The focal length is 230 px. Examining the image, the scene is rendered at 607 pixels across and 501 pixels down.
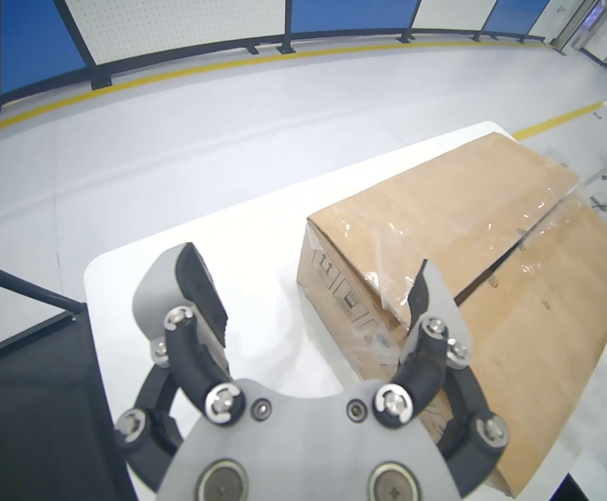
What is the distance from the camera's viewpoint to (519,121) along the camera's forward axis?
75.92 inches

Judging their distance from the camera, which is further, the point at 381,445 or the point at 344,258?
the point at 344,258

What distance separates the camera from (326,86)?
1.73 metres

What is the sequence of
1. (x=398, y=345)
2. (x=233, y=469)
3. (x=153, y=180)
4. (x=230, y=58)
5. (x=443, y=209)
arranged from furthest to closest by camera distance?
(x=230, y=58), (x=153, y=180), (x=443, y=209), (x=398, y=345), (x=233, y=469)

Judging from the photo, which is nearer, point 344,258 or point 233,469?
point 233,469

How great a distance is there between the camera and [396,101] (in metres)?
1.76

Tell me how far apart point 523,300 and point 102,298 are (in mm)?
466

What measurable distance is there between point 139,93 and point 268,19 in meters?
1.14

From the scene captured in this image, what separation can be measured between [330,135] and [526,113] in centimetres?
217.0

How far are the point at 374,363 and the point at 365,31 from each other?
2.99 metres

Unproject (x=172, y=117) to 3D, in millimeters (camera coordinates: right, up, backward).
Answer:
(-861, 832, -1373)

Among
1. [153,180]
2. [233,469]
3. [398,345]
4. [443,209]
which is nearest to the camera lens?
[233,469]

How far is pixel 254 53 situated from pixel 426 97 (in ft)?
4.87

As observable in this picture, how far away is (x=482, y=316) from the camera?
15.6 cm

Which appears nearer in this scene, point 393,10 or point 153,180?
point 153,180

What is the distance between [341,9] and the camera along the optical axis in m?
1.84

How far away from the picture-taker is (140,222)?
1.03 meters

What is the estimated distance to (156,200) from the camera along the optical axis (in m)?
1.09

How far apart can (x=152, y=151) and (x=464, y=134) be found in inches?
57.68

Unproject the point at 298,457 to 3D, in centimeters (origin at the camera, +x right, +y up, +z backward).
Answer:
(-0.4, -6.0, -6.3)

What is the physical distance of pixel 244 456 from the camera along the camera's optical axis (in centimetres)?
6.3

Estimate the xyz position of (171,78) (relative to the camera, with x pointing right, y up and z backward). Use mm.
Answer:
(-1011, 1255, -1568)

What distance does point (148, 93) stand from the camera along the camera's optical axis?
4.785 ft
